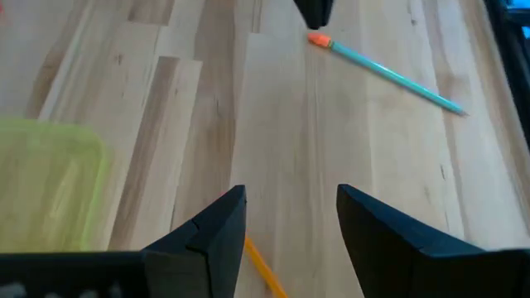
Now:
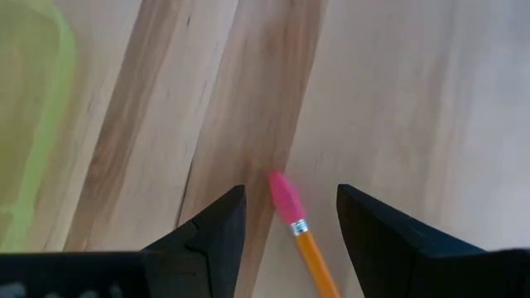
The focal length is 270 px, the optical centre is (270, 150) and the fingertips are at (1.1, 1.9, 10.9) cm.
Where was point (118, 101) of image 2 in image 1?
[130, 179]
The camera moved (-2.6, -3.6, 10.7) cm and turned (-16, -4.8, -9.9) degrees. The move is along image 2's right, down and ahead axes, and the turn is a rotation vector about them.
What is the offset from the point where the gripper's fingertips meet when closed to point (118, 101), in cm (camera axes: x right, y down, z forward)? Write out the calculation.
Match in image 1: (130, 179)
Lens distortion: small
Corrected for the turn = (130, 179) rotated by (16, 4.8, 9.9) degrees = (159, 81)
Disparity in x = 159 − 118 = 41 px
Pixels from centre = 159 − 270 = -111 px
Depth = (focal length × move right − pixels from centre × move ahead) / disparity = (270 × (-2.6) − (-111) × 10.7) / 41 = (-702 − (-1187.7)) / 41 = 485.7 / 41 = 11.8 cm
Right of the camera = (x − centre x) × depth / focal length = (118 − 270) × 11.8 / 270 = -6.6 cm
Down from the camera = (y − centre y) × depth / focal length = (101 − 150) × 11.8 / 270 = -2.1 cm
From the fingertips = (right, down, depth) − fingertips = (-6.6, -2.1, 11.8) − (1.1, 1.9, 10.9) = (-7.7, -4.0, 0.9) cm
Between the fingers? no
